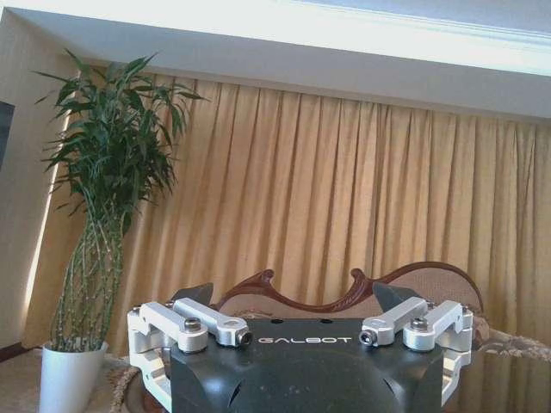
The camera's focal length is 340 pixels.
Please determine how far apart the surface at (153, 167) and the surface at (278, 200) are.
Answer:
1.0 m.
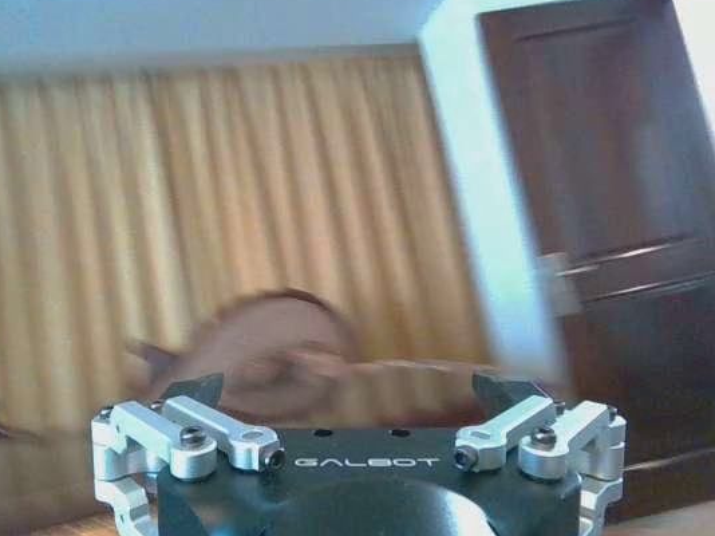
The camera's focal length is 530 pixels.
Please determine how far apart the surface at (552, 229) and the surface at (268, 126) are.
Answer:
1.5 m.
